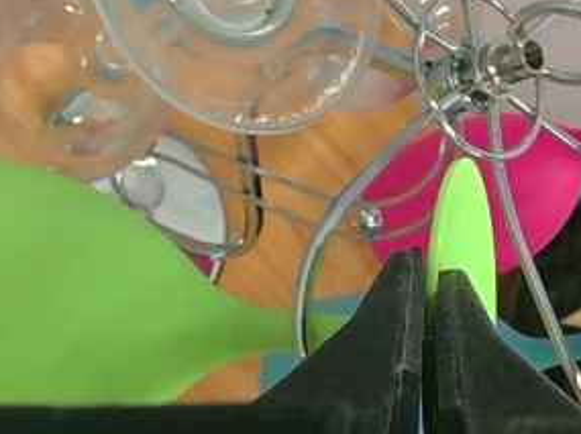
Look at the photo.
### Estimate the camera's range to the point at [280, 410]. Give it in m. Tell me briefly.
Relative to the camera, the point at [280, 410] sits at a depth of 0.037 m.

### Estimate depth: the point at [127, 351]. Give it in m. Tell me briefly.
The z-distance from the camera to the point at [127, 351] is 0.190 m.

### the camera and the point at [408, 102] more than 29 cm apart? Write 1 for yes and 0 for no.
1

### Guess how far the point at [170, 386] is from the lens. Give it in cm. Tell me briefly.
The point at [170, 386] appears at a camera distance of 18.6 cm.

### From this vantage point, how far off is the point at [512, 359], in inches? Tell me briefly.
Measured from the camera, the point at [512, 359] is 3.8 in away.

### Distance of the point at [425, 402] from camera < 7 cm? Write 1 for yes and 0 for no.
0

